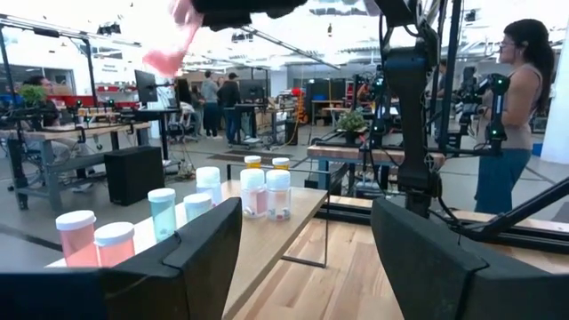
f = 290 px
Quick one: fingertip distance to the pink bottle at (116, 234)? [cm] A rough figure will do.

17

